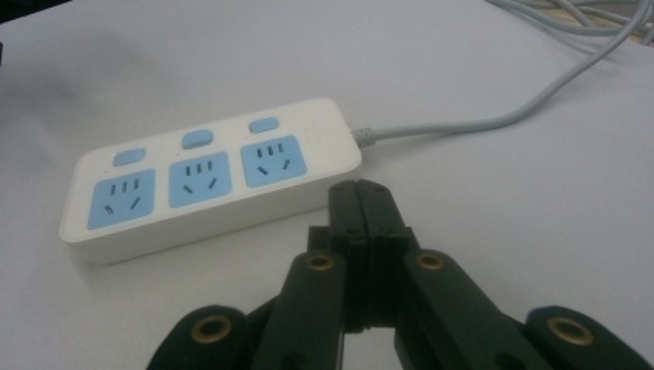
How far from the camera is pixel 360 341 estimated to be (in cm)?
15.8

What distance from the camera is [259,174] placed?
0.616 ft

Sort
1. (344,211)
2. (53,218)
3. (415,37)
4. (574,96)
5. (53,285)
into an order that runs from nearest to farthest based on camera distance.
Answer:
(344,211) < (53,285) < (53,218) < (574,96) < (415,37)

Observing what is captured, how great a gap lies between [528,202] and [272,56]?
24.8 cm

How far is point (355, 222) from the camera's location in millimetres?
87

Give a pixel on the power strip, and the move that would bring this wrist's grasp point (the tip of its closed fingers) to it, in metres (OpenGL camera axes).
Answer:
(209,174), offset (-0.075, 0.012, -0.077)

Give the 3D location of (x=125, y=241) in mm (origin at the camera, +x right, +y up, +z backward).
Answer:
(-107, -30, -177)

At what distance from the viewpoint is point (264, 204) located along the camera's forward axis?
187 mm

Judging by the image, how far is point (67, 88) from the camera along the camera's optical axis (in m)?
0.304

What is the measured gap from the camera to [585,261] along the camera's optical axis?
17.7 centimetres

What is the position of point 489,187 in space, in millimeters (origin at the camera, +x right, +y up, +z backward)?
(103, -2, -210)

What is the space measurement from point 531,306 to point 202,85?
28.8 cm

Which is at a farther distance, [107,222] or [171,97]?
[171,97]

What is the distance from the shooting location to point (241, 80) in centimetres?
29.6

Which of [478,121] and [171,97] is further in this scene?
[171,97]

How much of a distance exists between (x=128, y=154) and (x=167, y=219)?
6.1 centimetres

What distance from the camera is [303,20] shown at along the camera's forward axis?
359 mm

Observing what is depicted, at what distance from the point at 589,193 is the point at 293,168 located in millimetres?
181
